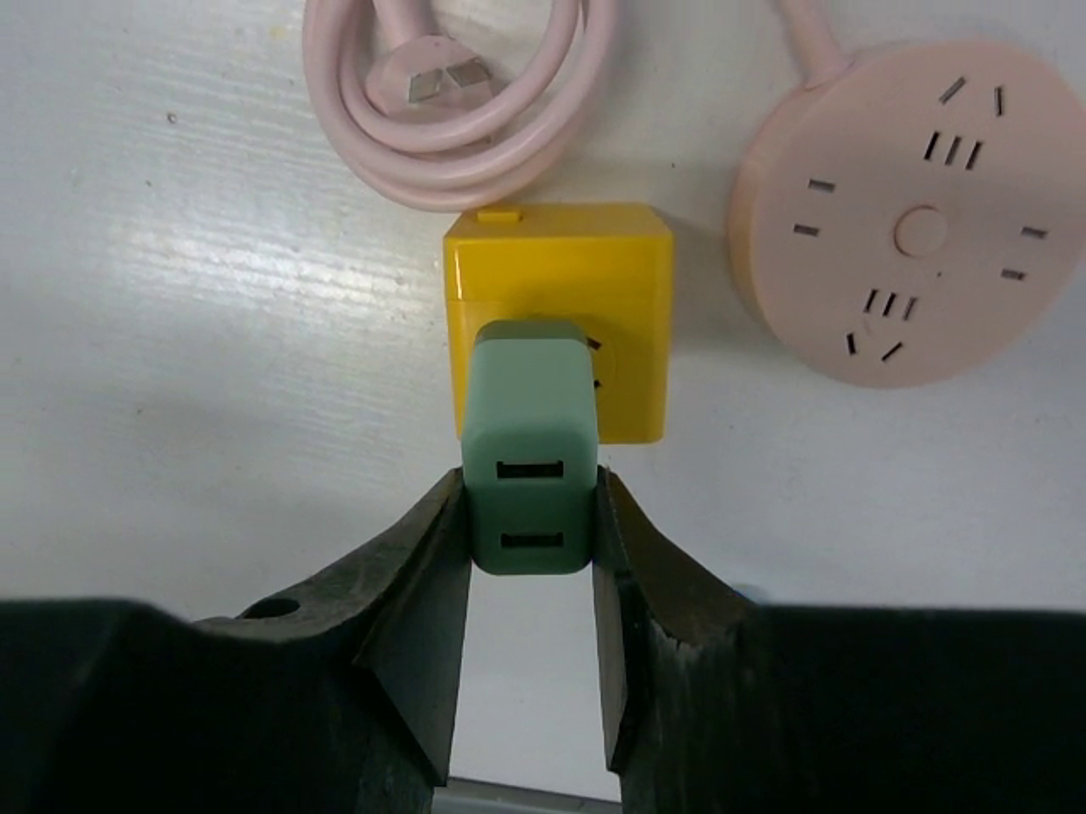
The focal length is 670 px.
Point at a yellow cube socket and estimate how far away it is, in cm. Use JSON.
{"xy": [586, 263], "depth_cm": 16.4}
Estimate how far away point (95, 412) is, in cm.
24.6
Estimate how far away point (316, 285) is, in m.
0.226
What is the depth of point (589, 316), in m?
0.168
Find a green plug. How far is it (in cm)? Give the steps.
Location: (530, 440)
Edge pixels: (462, 447), (596, 447)
Apparent size = 596 - 462 = 134 px
Real size ≈ 2.6 cm
Depth = focal length · real size / apparent size = 670 · 2.6 / 134 = 13.0 cm
